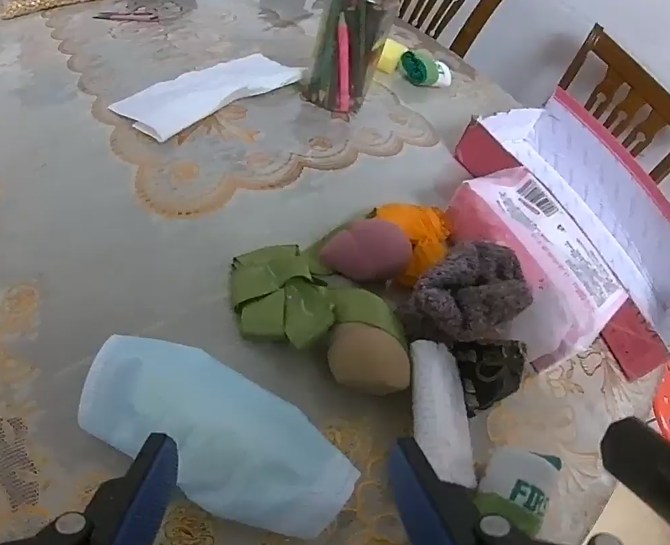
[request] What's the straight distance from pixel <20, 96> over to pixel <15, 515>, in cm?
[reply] ~37.5 centimetres
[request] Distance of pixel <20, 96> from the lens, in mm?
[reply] ~293 millimetres
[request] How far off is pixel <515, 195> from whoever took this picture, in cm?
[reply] ~30.5 centimetres
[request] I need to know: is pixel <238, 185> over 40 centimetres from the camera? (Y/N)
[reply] N
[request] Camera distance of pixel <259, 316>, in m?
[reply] ~0.212 metres
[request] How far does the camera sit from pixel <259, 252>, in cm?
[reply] ~23.6 centimetres
